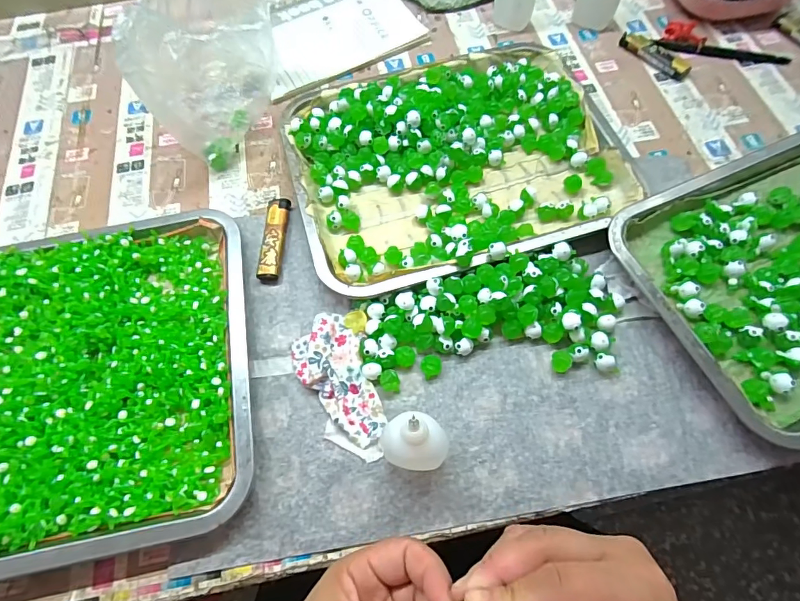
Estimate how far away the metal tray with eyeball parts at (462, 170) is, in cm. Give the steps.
Opposite edges: (308, 243), (625, 158)
Physical size ≈ 31.2 cm
Apparent size = √((625 − 308)² + (243 − 158)²) = 328 px
Focal length ≈ 440 px
Distance = focal length × physical size ÷ apparent size = 440 × 31.2 ÷ 328 = 41.9 cm
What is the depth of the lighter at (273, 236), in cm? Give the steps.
Opposite edges: (281, 198), (267, 284)
Physical size ≈ 7.9 cm
Apparent size = √((281 − 267)² + (284 − 198)²) = 87 px
Distance = focal length × physical size ÷ apparent size = 440 × 7.9 ÷ 87 = 40.0 cm
